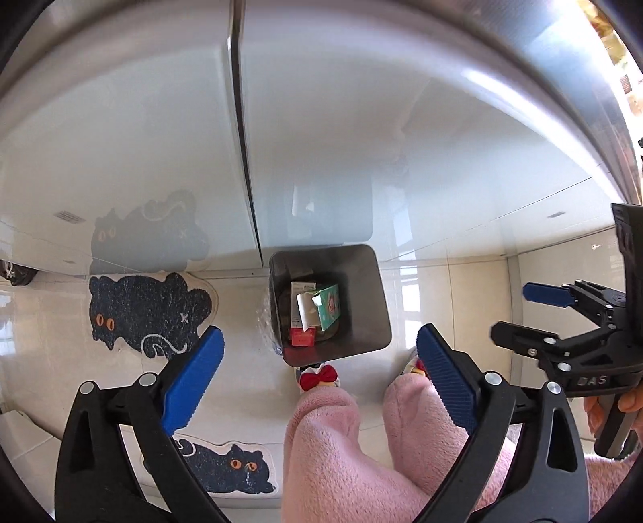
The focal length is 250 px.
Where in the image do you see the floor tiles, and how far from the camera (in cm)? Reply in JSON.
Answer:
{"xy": [454, 298], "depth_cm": 89.9}

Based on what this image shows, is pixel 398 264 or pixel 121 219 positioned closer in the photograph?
pixel 121 219

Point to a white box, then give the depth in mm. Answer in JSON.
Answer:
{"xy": [304, 306], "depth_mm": 458}

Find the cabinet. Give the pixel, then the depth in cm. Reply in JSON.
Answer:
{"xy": [322, 141], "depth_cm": 15.2}

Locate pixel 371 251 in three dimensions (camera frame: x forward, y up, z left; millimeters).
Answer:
(458, 14, -92)

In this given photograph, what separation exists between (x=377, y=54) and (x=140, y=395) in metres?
0.16

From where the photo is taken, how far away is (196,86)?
8.7cm

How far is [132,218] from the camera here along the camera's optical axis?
0.23 metres

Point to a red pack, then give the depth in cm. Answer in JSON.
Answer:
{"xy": [302, 337], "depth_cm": 49.0}

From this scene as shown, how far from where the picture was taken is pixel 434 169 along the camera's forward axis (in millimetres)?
195

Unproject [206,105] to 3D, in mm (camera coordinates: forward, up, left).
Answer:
(103, 82, 61)

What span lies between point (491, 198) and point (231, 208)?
32.1 centimetres

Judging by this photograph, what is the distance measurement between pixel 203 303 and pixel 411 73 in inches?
30.88

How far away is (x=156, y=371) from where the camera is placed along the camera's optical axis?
0.63 meters

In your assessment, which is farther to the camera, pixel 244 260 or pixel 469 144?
pixel 244 260

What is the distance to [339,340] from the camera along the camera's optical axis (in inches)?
19.30

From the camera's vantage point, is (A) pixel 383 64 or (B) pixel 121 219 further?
(B) pixel 121 219

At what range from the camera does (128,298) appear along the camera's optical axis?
651 millimetres

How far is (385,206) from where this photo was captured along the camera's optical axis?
28.9 cm

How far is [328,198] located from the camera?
0.25m

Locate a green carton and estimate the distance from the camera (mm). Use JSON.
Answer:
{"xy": [328, 308], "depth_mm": 509}

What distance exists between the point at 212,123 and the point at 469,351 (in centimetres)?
113.2
